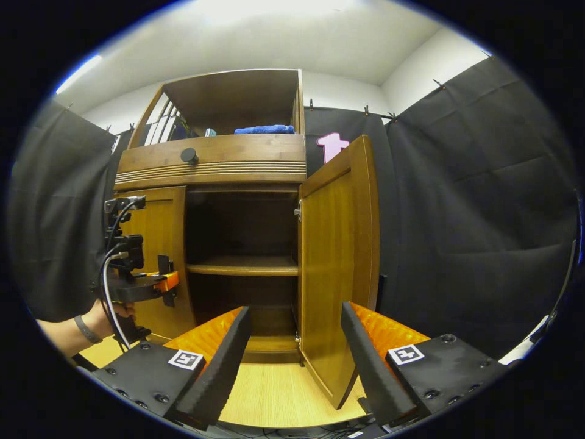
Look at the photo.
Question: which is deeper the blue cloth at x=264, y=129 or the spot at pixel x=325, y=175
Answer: The blue cloth at x=264, y=129

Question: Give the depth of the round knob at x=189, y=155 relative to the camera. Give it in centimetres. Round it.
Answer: 38 centimeters

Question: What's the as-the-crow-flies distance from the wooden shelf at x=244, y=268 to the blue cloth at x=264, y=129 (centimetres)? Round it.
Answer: 41 centimeters

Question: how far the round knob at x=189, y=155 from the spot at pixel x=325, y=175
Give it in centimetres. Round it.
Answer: 31 centimeters

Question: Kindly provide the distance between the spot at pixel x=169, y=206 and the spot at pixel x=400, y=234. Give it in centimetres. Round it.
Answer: 107 centimeters

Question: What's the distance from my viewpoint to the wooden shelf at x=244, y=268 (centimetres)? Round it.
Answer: 44 centimeters

